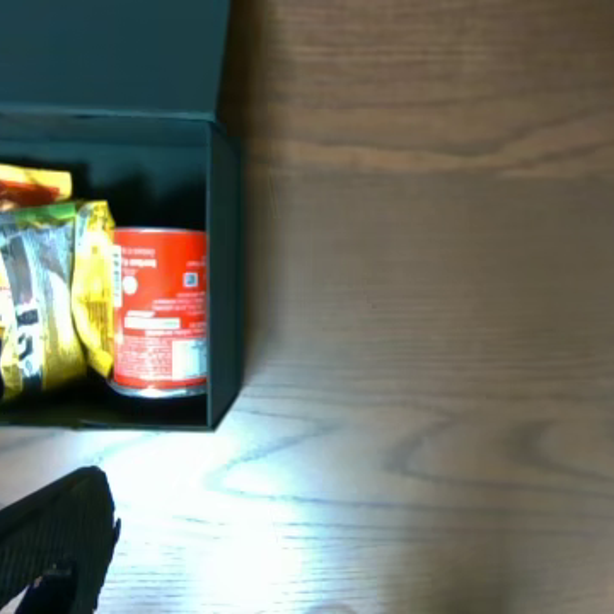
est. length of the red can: 10 cm
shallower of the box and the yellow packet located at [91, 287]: the box
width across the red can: 5 cm
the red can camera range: 33 cm
